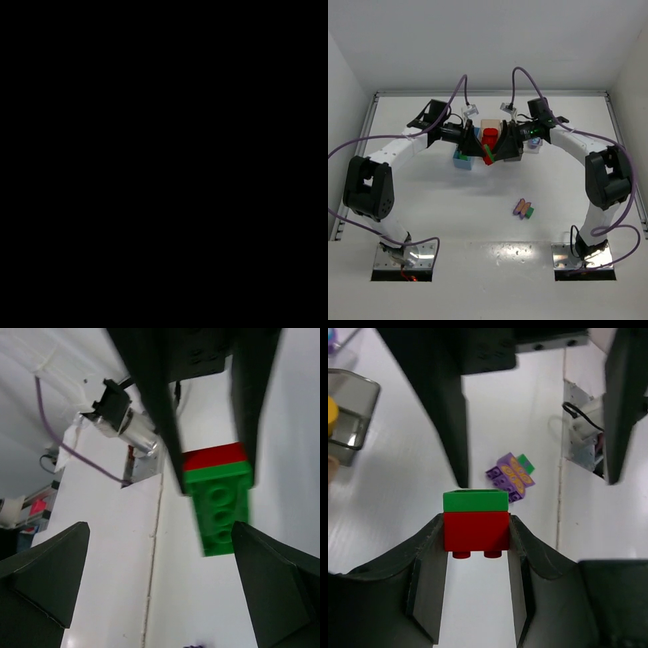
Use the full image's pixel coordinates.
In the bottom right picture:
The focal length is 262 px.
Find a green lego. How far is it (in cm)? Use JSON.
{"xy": [475, 500], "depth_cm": 12.6}
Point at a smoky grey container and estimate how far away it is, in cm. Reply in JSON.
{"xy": [354, 408], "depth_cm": 31.4}
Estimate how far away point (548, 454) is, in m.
0.48
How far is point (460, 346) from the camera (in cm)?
15.0
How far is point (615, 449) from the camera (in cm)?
13.2
